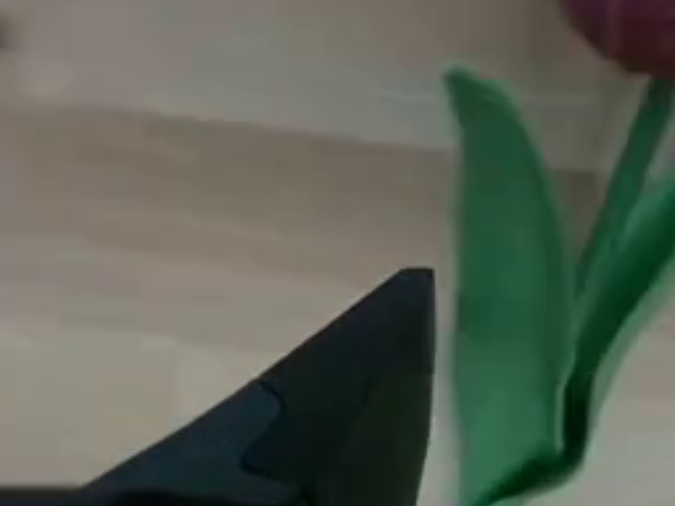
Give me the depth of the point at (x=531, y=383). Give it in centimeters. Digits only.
14.0
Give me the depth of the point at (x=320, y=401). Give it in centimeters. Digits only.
7.2
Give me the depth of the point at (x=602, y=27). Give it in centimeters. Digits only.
8.5
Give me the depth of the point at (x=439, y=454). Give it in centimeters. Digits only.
17.1
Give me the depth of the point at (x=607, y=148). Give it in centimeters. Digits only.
12.2
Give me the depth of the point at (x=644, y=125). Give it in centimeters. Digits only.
11.6
